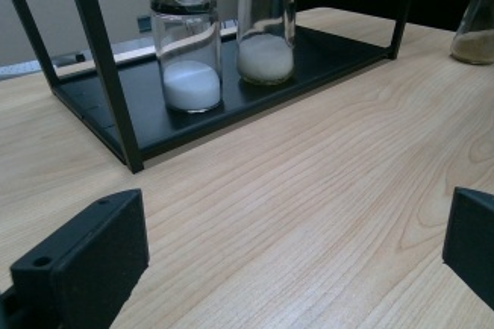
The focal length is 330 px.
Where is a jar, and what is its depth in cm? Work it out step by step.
Position in the image: (265, 15)
Endpoints: (238, 42), (293, 42)
Size in pixels = 293 - 238 = 55 px
Physical size ≈ 5.8 cm
Distance = focal length × physical size / size in pixels = 330 × 5.8 / 55 = 34.8 cm
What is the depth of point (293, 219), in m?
0.214
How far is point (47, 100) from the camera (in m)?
0.355
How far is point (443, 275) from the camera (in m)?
0.180
